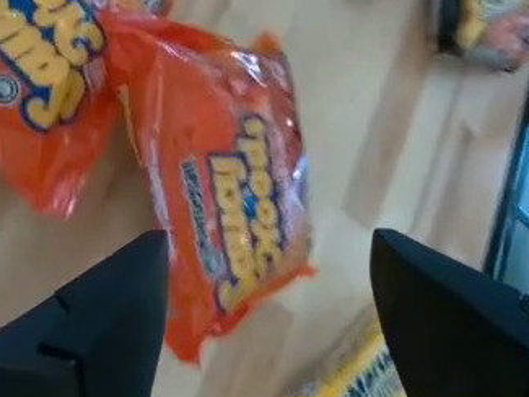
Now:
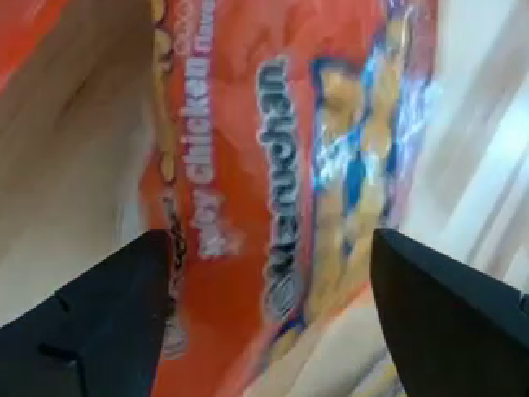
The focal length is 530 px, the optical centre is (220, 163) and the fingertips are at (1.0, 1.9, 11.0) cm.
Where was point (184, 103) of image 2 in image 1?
[151, 185]
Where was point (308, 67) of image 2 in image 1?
[203, 157]
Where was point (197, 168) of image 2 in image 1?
[160, 213]
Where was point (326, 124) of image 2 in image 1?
[220, 183]
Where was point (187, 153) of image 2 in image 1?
[154, 207]
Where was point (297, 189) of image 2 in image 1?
[206, 216]
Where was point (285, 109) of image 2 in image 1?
[196, 180]
